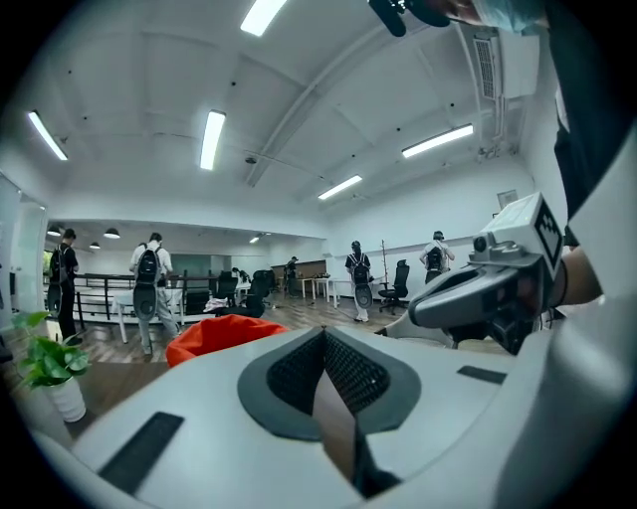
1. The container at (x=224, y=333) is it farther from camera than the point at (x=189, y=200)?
no
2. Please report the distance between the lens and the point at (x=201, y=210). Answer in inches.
Approximately 111.5 in.
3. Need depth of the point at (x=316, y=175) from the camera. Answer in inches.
124.1 in or so.
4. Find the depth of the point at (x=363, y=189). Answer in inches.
Depth: 152.3 in.
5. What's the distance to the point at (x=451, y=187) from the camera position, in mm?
Close to 2536 mm.
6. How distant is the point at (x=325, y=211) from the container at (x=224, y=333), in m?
Roughly 5.321 m.
